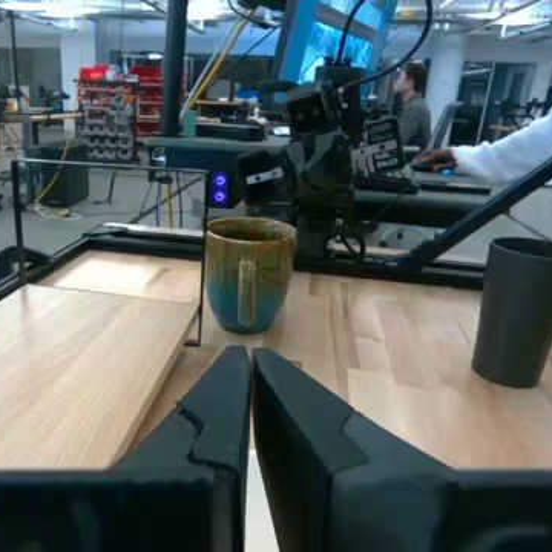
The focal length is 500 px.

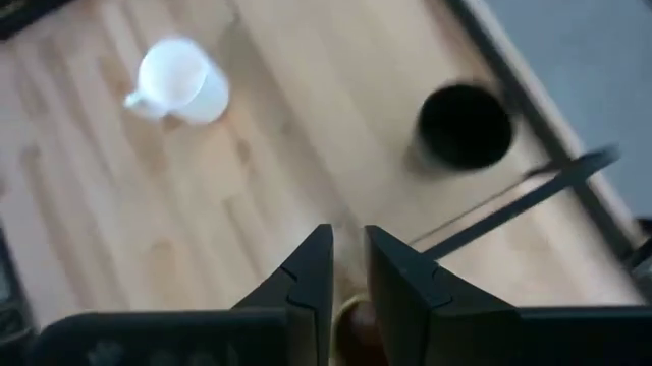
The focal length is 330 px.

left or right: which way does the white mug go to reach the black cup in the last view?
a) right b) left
a
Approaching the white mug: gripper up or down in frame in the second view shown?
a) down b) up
b
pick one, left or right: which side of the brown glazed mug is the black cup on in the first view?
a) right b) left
a
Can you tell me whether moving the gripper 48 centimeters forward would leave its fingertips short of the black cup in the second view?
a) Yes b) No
b
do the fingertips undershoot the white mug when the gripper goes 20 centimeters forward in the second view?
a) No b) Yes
b
